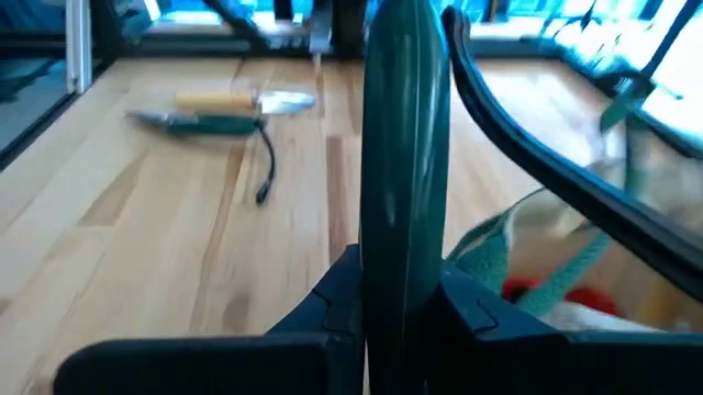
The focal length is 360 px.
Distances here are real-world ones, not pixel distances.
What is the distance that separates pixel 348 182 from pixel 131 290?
20.2cm

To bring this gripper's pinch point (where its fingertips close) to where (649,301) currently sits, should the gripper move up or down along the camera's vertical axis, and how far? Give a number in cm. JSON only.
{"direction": "down", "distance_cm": 4.3}

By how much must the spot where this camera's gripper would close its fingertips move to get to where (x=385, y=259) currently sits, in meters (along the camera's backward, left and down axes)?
(0.033, 0.005, -0.005)

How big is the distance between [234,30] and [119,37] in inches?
6.68

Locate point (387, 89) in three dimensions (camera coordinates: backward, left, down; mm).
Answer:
(-71, -6, -22)

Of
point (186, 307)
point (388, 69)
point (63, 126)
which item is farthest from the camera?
point (63, 126)

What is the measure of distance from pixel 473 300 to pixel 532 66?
0.636 meters

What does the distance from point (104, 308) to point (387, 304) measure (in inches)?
9.92

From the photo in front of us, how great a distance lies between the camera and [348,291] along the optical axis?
2.91 inches

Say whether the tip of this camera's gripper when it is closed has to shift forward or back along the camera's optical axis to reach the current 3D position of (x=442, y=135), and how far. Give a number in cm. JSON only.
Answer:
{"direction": "back", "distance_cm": 3.5}

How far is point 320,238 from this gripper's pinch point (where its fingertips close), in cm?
19.7

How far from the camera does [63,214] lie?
0.305m

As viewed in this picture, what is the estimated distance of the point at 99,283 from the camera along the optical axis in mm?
257

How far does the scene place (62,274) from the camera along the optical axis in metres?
0.260

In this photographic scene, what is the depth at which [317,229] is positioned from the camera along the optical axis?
30.8 centimetres

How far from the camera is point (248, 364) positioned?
3.5cm

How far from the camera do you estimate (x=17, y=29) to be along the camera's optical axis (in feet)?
1.815

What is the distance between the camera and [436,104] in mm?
72

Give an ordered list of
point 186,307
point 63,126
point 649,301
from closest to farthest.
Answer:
point 649,301, point 186,307, point 63,126

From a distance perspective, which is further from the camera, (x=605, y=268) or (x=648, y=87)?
(x=648, y=87)

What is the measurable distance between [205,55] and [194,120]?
22.0cm

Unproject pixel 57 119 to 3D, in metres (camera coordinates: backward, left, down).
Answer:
(-0.413, 0.353, -0.092)

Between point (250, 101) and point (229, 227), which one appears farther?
point (250, 101)

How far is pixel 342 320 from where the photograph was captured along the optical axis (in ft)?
0.205

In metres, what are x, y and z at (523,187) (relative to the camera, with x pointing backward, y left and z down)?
(-0.364, -0.169, -0.010)

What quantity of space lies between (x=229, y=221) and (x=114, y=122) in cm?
22.8
